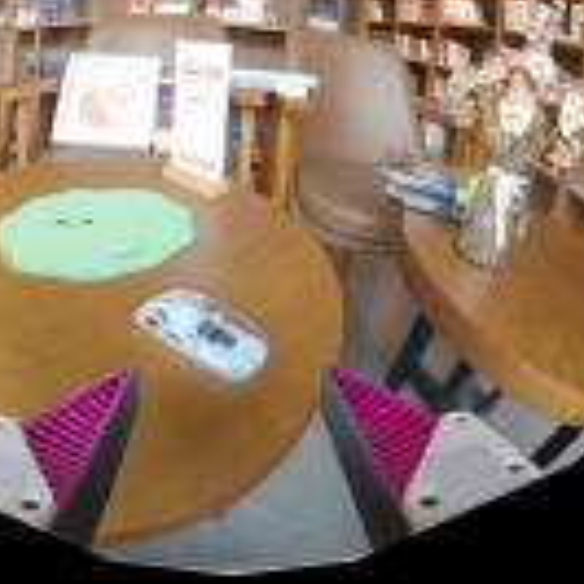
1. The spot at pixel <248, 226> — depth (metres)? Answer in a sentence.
The spot at pixel <248, 226> has a depth from the camera of 0.48 m.
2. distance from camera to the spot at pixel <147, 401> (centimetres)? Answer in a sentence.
The camera sees the spot at pixel <147, 401> at a depth of 25 cm.
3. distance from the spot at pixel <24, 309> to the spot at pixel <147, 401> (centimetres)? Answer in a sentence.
The spot at pixel <24, 309> and the spot at pixel <147, 401> sit about 15 cm from each other.
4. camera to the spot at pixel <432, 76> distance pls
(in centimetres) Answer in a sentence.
From the viewpoint of this photo, the spot at pixel <432, 76> is 270 cm away.
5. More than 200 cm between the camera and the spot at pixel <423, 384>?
Nope
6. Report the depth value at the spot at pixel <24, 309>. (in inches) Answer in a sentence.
The range from the camera to the spot at pixel <24, 309> is 11 in.
